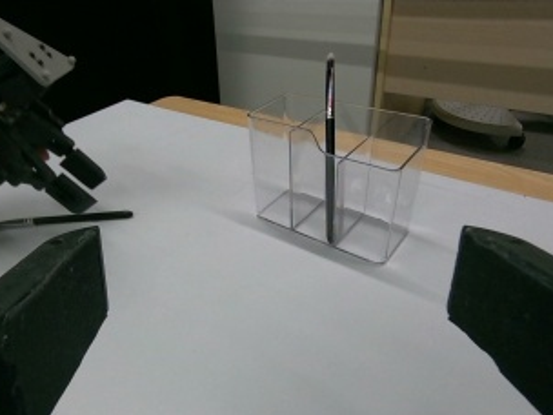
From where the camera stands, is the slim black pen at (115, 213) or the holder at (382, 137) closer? holder
